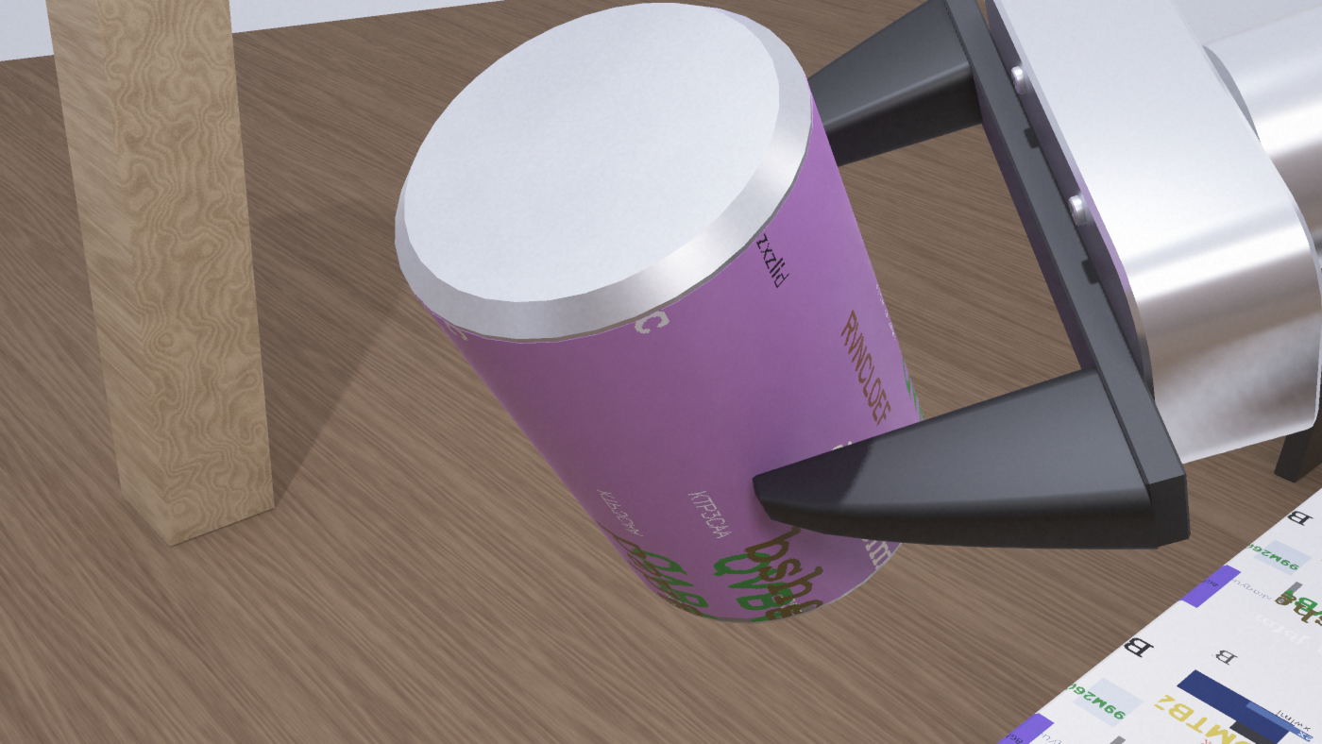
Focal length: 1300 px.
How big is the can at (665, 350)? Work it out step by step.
True size ≈ 12.5 cm
Opposite edges: (553, 28), (760, 622)
Size in the image = sqrt((760 - 553)^2 + (622 - 28)^2) = 629 px
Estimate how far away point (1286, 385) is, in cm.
20.8
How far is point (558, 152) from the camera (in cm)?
21.3
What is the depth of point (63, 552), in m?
1.845
